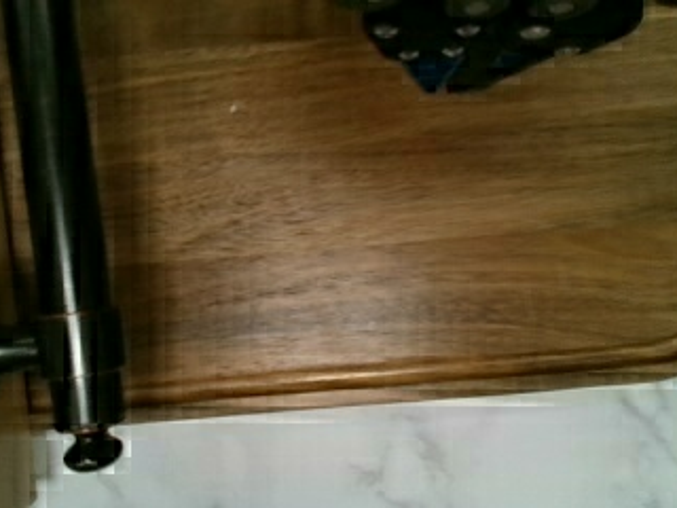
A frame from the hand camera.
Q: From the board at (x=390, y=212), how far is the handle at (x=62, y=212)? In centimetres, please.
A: 12.7 centimeters
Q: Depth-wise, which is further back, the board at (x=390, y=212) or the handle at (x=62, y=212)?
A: Probably the board.
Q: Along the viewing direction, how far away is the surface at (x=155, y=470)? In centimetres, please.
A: 28.5 centimeters, roughly.
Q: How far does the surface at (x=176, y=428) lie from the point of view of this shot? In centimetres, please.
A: Roughly 28.5 centimeters.
